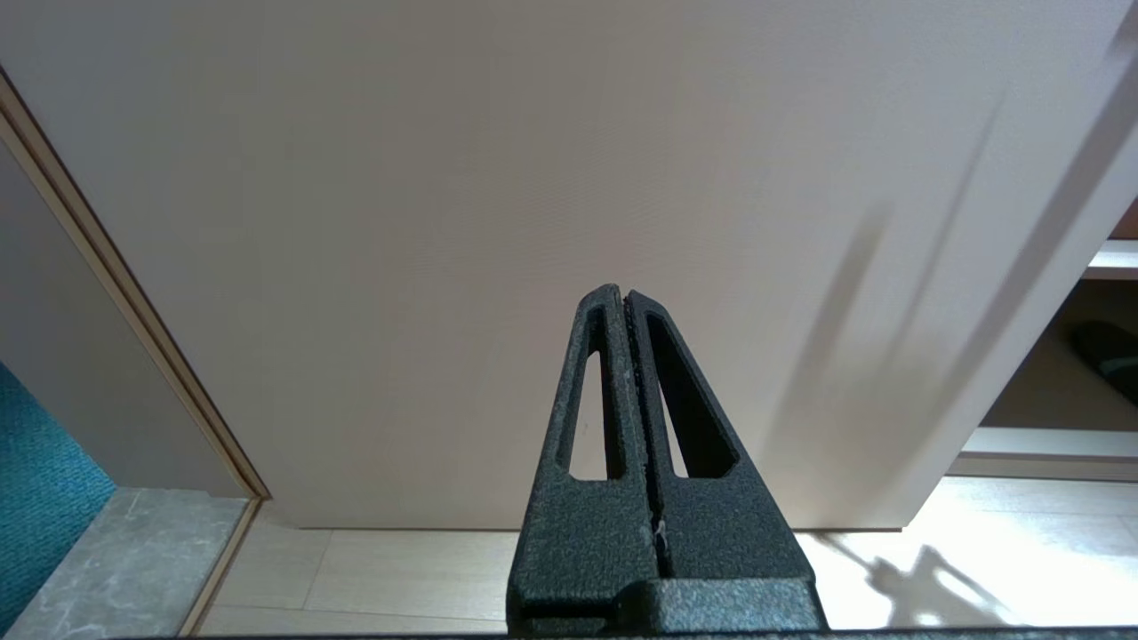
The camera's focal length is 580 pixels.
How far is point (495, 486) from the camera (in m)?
0.826
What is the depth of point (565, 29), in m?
0.432
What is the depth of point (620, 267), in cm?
57.1
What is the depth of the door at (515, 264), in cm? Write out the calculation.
Physical size ≈ 94.6 cm
Edge pixels: (129, 264), (1085, 264)
Size in the image = 1085 − 129 = 956 px
Distance = focal length × physical size / size in the image = 580 × 94.6 / 956 = 57.4 cm
